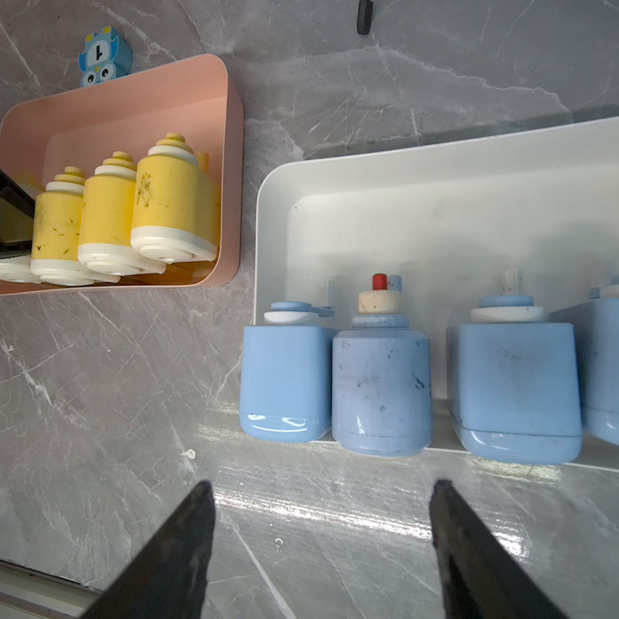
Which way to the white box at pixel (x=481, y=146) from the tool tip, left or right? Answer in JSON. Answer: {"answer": "right"}
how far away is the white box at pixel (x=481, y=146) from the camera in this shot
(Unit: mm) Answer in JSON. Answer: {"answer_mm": 227}
